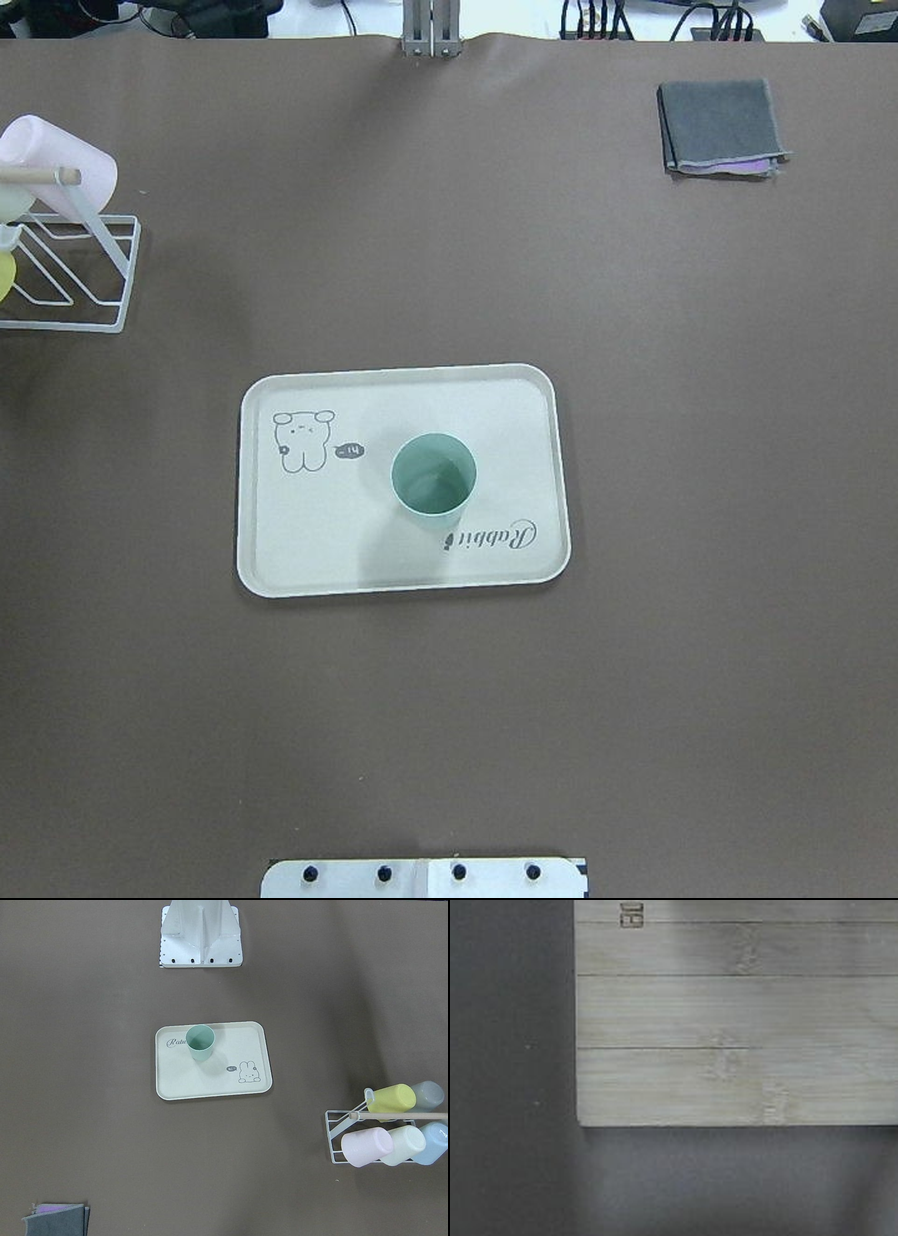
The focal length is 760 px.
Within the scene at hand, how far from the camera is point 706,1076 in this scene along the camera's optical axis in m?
0.324

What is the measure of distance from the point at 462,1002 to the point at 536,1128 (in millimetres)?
65

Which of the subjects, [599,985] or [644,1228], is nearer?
[599,985]

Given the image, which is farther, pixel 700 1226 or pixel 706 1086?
pixel 700 1226

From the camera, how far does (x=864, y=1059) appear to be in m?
0.322

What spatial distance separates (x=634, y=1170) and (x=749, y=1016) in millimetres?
88

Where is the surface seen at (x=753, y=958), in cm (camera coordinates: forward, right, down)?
(31.6, 3.3, -4.6)

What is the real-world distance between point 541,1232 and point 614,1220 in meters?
0.033

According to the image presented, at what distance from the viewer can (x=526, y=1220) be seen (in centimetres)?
35.3

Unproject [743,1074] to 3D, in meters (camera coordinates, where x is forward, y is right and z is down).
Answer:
(0.324, 0.029, 0.003)

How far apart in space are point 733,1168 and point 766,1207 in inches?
0.90

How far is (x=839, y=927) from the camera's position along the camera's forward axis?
31.3 centimetres

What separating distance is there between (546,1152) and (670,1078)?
0.223ft

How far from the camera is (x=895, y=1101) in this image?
32.4 cm

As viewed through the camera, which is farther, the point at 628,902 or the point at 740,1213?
the point at 740,1213

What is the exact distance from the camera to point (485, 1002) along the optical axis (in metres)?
0.339

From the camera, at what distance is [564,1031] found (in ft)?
1.114

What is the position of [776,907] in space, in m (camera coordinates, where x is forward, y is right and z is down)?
(0.313, 0.043, -0.067)

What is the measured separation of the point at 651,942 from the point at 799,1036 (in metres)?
0.074

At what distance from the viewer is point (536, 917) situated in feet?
1.091

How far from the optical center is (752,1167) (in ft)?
1.135
